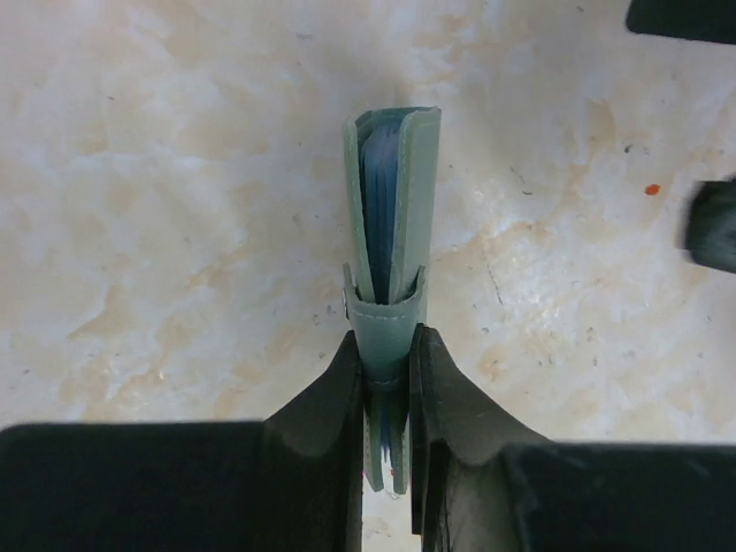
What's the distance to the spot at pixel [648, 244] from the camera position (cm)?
21.6 cm.
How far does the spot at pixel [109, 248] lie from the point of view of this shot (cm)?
19.1 cm.
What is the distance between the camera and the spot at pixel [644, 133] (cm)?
20.9 cm.
